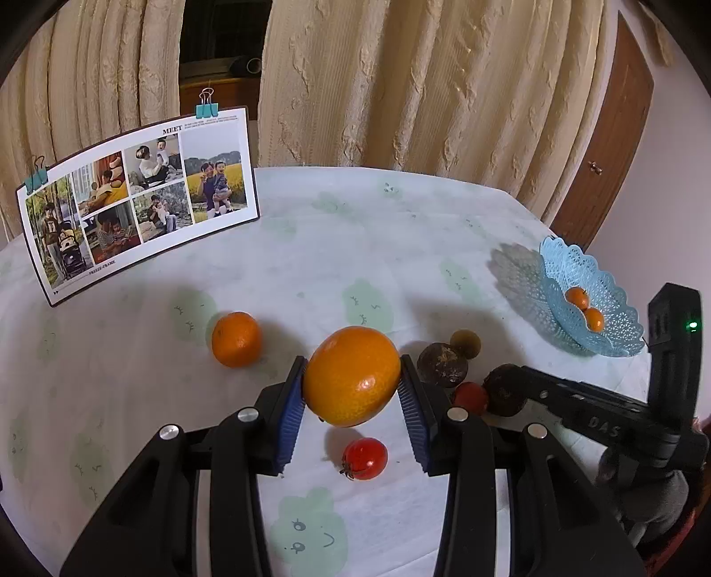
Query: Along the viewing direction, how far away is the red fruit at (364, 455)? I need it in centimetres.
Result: 13.5 cm from the camera.
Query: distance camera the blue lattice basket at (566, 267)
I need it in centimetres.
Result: Looks like 33.2 cm.
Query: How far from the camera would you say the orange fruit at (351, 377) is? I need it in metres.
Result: It's roughly 0.093 m from the lens.
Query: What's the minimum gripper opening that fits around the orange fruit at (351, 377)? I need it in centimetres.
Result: Roughly 3.4 cm.
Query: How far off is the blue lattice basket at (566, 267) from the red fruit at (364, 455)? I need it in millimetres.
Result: Close to 407 mm.
